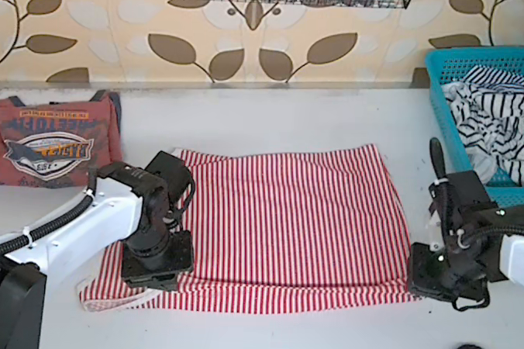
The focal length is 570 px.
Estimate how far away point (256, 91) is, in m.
1.234
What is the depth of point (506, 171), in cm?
107.0
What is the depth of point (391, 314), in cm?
92.1
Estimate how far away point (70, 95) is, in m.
1.221
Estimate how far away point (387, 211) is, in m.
1.030
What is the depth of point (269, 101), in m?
1.227
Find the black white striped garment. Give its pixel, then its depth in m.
(508, 124), 1.090 m
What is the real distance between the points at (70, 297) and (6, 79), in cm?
57.1
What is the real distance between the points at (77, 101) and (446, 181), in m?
0.768
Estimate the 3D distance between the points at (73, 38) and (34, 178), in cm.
31.5
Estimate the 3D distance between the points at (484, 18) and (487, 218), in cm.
64.3
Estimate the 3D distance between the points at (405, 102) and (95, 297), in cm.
74.7
